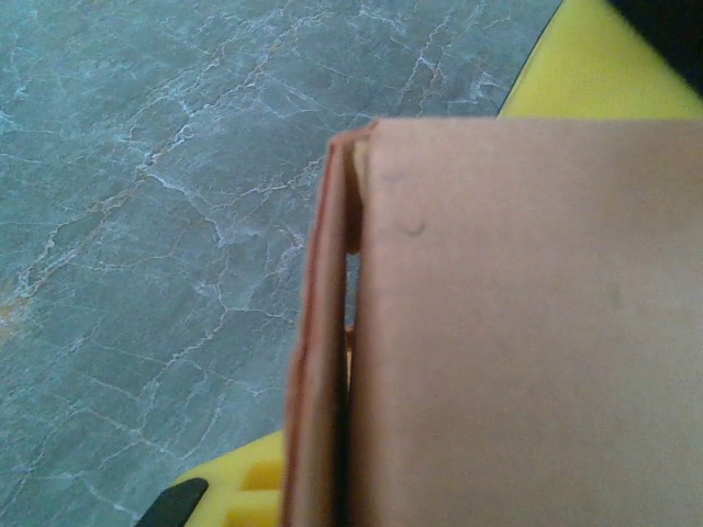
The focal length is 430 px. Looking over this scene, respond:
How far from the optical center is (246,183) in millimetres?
155

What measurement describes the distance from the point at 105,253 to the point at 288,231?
5.7 centimetres

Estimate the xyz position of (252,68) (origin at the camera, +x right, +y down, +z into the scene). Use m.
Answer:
(-0.041, -0.086, 0.188)

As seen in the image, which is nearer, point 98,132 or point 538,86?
point 538,86

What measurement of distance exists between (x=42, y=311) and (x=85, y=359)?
0.066ft

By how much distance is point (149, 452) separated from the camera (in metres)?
0.107

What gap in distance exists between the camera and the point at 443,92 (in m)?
0.200

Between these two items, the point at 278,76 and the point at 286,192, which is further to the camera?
the point at 278,76

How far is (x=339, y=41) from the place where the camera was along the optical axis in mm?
208

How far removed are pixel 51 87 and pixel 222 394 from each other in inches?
5.46

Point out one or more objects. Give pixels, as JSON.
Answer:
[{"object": "box", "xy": [527, 331]}]

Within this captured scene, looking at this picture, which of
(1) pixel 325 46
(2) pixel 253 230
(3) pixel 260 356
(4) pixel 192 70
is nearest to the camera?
(3) pixel 260 356

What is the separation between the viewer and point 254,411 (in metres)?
0.116

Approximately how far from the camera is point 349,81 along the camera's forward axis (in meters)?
0.193

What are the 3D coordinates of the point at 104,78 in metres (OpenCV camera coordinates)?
(-0.096, -0.074, 0.171)

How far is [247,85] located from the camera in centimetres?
18.2

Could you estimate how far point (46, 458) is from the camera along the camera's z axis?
10.3 cm

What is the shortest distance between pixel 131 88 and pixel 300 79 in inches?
2.71
